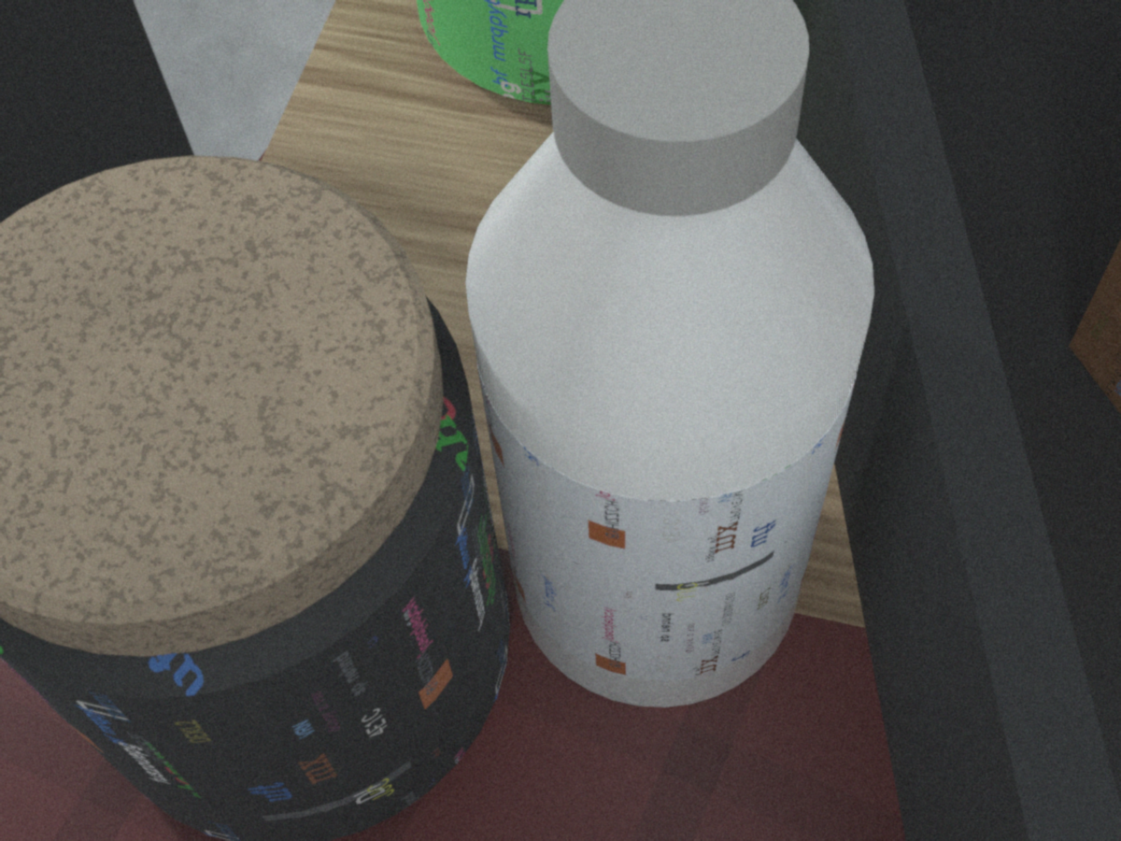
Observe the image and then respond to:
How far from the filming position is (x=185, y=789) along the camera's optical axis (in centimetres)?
23.0

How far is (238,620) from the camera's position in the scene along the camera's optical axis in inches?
7.15

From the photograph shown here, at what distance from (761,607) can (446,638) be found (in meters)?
0.058

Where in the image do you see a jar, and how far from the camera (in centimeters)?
(242, 498), 18.2 centimeters

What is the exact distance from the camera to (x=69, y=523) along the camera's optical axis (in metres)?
0.181

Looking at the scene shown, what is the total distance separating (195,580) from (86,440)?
2.7 cm

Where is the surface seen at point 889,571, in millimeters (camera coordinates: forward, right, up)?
(256, 59, -27)

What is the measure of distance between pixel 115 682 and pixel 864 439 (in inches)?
5.68

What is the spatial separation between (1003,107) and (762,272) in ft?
0.639

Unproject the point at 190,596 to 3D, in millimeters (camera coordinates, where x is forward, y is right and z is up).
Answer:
(176, -46, -22)

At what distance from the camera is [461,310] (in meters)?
0.324

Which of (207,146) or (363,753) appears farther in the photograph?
(207,146)

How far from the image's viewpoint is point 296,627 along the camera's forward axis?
0.190 metres

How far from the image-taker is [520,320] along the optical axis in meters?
0.189

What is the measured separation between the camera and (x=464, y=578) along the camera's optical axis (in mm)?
221

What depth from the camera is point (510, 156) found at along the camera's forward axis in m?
0.347

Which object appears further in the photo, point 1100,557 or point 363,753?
point 1100,557

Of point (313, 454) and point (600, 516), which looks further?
point (600, 516)
